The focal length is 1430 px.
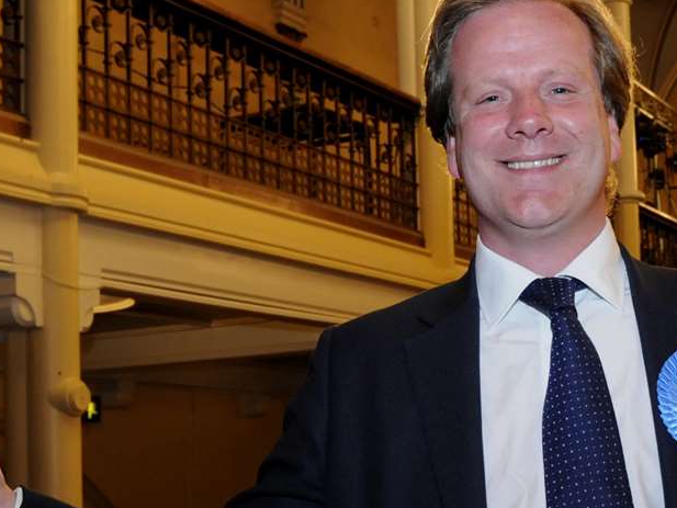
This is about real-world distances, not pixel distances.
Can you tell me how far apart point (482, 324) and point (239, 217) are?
19.5ft

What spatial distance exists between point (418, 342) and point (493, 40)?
40 cm

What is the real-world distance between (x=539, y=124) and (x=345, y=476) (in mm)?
508

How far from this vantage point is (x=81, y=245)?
6.79 m

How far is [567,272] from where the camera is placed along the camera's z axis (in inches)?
72.4

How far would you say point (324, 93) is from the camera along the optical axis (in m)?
8.95

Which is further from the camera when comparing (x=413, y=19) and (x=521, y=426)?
(x=413, y=19)

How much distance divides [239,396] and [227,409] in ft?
0.64

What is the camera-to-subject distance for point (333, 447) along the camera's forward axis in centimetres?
180

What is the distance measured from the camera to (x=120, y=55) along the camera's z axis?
757cm

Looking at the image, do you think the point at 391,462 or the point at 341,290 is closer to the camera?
the point at 391,462

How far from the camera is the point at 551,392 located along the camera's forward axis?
1741mm

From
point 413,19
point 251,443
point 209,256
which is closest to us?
point 209,256

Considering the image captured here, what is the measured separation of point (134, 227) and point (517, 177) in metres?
5.39

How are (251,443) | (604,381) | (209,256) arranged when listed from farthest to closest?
(251,443) > (209,256) > (604,381)

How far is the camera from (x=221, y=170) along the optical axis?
8.51m

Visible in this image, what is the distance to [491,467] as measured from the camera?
1.73 meters

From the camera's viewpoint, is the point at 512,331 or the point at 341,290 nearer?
the point at 512,331

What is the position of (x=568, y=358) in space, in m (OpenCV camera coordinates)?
(0.29, 0.13, 1.75)

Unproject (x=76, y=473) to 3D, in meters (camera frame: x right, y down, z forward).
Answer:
(-1.18, 1.00, 6.58)

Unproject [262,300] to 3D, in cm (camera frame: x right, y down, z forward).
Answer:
(-41, 25, 787)

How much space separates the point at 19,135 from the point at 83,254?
62cm

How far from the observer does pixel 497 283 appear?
72.9 inches
